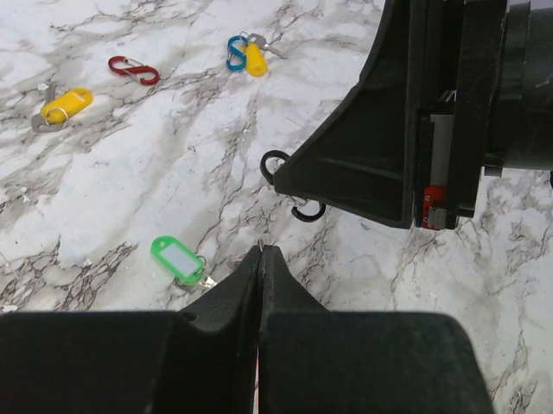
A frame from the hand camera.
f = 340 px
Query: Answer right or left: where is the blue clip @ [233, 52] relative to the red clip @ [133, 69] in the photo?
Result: right
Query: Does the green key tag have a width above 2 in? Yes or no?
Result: no
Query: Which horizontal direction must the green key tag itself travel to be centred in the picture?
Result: right
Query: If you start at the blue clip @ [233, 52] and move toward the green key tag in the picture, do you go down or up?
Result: down
